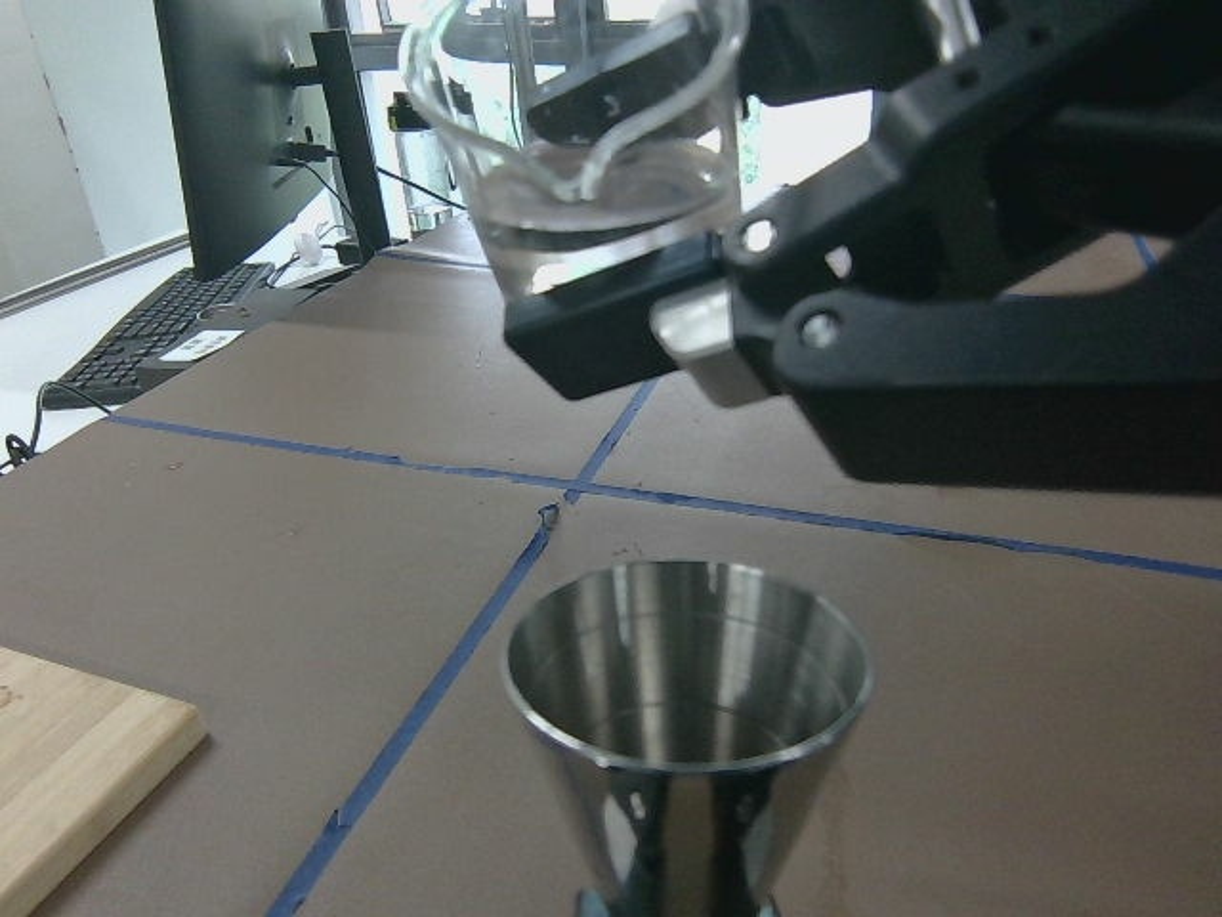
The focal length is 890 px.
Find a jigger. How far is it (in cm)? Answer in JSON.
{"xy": [690, 692], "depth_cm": 20.4}
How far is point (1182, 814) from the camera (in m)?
0.33
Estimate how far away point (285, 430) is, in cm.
65.3
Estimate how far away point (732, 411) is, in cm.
64.1
